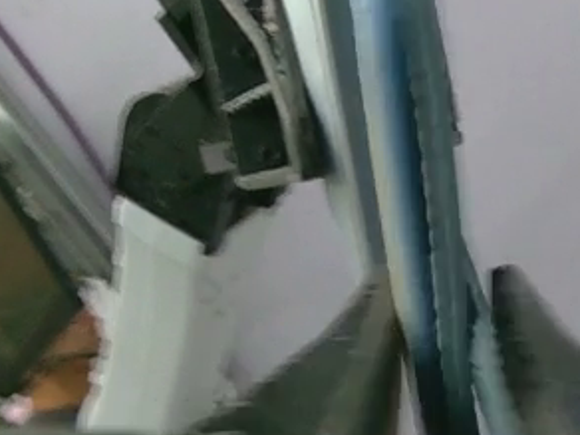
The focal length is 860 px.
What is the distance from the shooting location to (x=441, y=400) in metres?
0.11

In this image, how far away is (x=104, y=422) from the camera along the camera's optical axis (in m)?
0.48

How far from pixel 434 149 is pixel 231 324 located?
36.8cm

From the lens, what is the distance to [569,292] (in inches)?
27.57

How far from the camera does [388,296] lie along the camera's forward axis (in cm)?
12.2

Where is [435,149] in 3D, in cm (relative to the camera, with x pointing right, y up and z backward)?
(1.8, 0.8, -10.2)

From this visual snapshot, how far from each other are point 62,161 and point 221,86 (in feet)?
1.90

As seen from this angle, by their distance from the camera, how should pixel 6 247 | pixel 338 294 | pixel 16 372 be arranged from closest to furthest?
1. pixel 6 247
2. pixel 338 294
3. pixel 16 372

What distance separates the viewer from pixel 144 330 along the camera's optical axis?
44.9 cm

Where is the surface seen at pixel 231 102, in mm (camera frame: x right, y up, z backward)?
(-16, 34, -257)

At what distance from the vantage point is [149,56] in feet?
2.53

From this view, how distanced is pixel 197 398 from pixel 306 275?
30.1 centimetres

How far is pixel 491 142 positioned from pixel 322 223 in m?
0.16

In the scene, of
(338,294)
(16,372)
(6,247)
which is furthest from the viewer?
(16,372)

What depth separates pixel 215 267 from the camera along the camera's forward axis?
16.56 inches

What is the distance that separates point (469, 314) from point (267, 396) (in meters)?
0.03

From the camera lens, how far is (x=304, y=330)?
2.574ft

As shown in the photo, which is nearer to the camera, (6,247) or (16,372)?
(6,247)

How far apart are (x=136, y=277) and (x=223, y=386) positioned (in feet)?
0.31

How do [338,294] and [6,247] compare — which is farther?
[338,294]

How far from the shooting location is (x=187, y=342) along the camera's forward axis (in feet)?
1.46

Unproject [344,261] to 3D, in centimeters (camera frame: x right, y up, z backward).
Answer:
(5.0, -3.8, -75.2)
